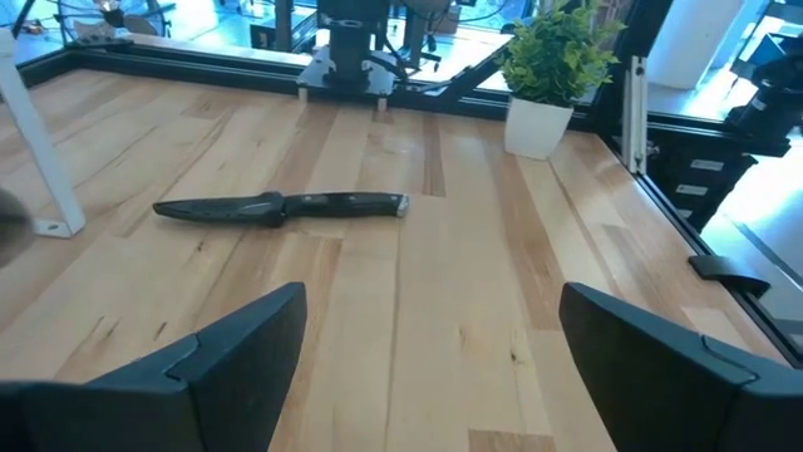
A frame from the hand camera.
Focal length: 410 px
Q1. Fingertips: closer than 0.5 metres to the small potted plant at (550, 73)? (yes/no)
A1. Yes.

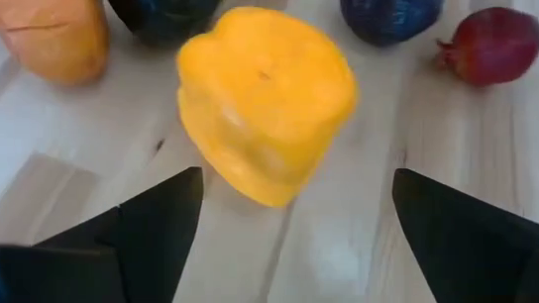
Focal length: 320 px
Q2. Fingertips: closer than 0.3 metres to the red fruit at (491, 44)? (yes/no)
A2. Yes.

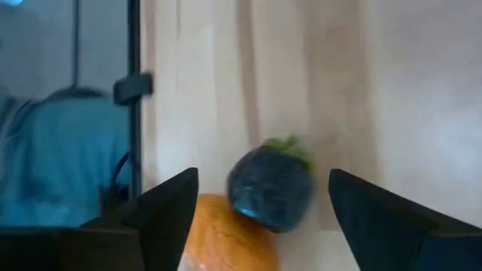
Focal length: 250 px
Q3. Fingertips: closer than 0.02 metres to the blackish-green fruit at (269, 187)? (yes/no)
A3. No.

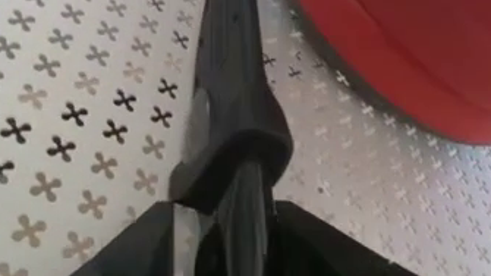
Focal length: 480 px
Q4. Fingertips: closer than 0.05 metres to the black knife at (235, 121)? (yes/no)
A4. Yes.

